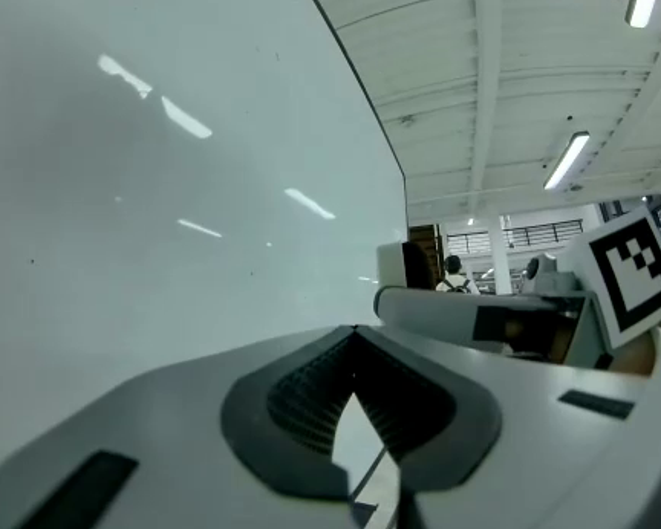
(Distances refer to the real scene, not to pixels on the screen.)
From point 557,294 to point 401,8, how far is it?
1877mm

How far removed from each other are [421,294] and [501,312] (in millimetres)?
45

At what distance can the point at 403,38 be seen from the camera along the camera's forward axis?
43.67 inches

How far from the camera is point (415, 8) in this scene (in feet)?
2.837

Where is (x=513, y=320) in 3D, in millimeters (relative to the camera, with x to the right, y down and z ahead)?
(96, 34, 104)

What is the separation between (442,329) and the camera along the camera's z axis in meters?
0.119

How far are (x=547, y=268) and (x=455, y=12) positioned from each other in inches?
73.43

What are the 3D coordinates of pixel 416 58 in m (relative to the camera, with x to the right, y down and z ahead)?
(0.641, -1.552, 1.244)

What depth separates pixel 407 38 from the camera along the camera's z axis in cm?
109.9

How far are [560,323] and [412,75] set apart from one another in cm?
209.9

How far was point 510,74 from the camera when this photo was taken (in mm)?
1077

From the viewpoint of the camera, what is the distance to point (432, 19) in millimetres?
904

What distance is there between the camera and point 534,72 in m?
0.976

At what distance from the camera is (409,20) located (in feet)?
3.157

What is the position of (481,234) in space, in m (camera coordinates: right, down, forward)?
(2.685, -0.452, 3.603)

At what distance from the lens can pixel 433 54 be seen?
1.166 metres

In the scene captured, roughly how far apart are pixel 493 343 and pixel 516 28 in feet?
6.560
